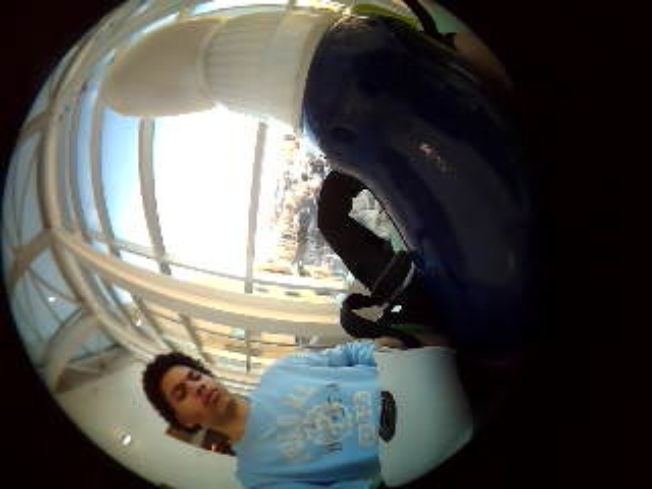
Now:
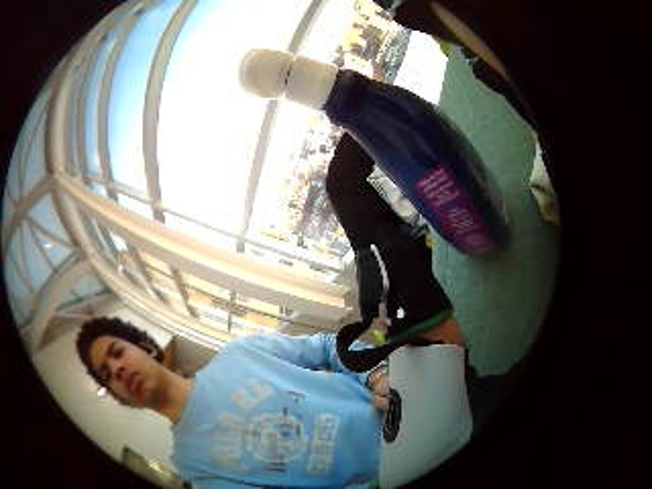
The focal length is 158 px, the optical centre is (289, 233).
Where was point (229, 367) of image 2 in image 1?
[274, 382]
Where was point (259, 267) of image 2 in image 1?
[270, 302]
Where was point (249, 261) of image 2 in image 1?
[260, 298]
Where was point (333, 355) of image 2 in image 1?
[352, 356]
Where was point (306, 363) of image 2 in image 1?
[333, 367]
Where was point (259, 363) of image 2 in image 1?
[297, 373]
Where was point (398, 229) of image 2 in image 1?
[379, 246]
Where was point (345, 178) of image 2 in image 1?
[330, 216]
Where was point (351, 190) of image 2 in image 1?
[336, 225]
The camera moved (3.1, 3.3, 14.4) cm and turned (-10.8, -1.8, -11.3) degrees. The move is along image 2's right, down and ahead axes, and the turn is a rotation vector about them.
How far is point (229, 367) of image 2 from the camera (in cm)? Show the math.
Match in image 1: (274, 382)
Lens distortion: too large to triangulate
Depth by eye ~ 28.6 cm
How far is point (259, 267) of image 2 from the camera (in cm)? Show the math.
Match in image 1: (270, 302)
Lens distortion: small
Corrected for the turn = (270, 302) rotated by (10.8, 1.8, 11.3) degrees = (266, 265)
Disparity in x = 266 - 259 = 7 px, too small to triangulate
Depth by eye ~ 137.7 cm
